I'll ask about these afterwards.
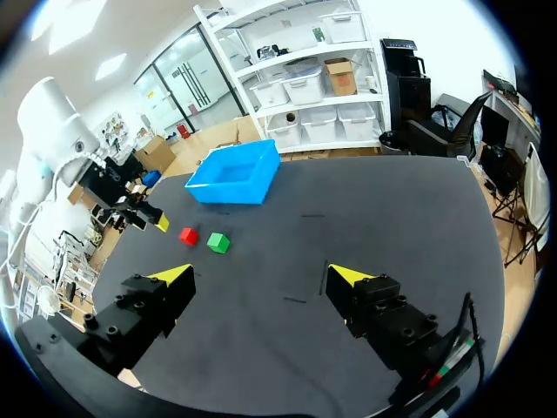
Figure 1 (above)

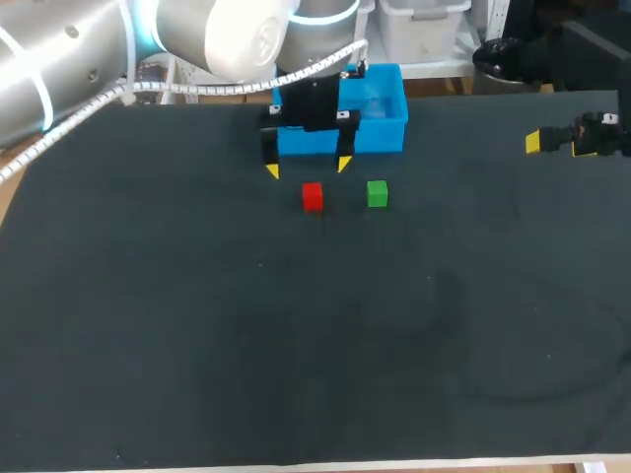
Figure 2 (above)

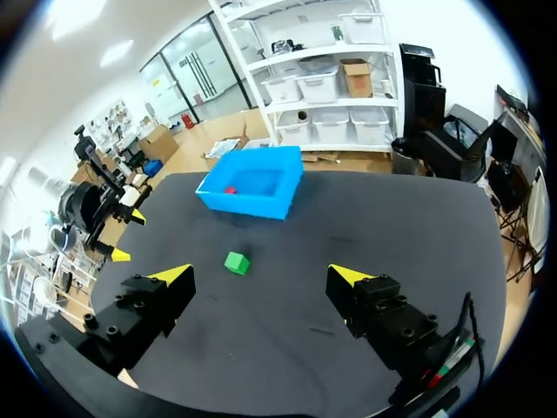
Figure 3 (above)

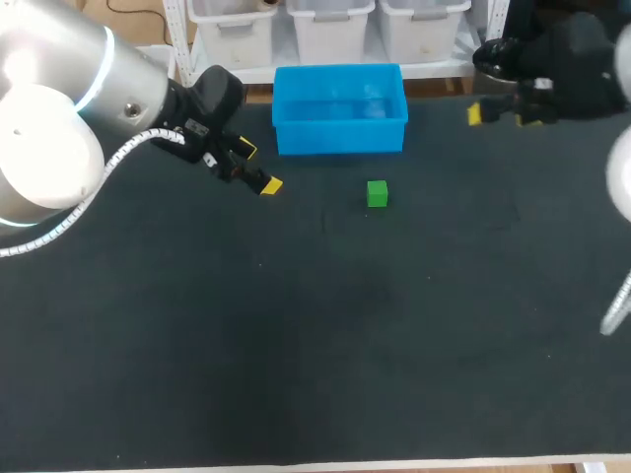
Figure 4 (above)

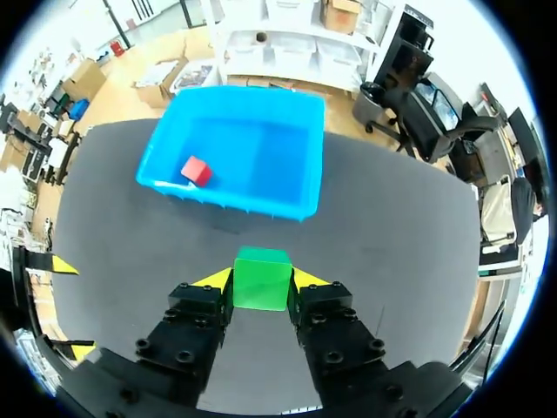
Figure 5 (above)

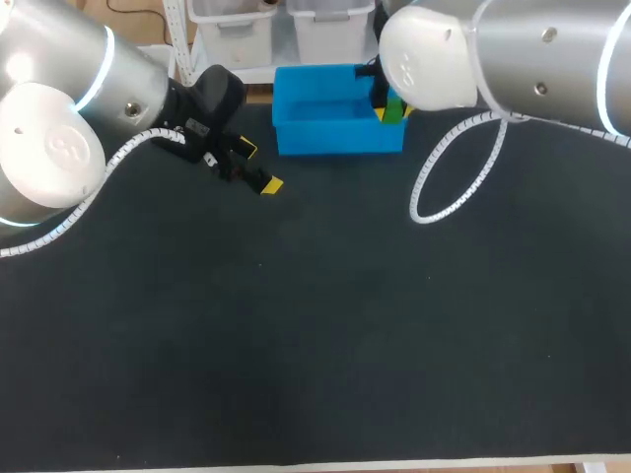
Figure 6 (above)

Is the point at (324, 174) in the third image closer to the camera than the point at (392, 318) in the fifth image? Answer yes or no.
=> No.
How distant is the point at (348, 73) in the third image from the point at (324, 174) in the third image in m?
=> 0.98 m.
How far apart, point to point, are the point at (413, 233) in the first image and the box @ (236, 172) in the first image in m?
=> 0.49 m.
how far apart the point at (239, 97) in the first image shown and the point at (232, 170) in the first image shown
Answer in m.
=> 3.20 m.
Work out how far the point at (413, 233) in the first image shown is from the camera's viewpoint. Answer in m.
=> 0.23 m.
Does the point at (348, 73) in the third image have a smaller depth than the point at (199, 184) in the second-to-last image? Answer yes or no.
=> No.
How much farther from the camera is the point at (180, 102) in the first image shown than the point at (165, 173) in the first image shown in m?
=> 0.58 m.
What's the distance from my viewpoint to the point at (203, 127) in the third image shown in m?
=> 3.35 m.
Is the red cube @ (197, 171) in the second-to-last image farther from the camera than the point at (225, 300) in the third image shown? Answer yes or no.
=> No.
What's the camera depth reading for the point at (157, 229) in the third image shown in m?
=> 0.51 m.
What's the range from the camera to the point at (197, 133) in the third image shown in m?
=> 3.22 m.
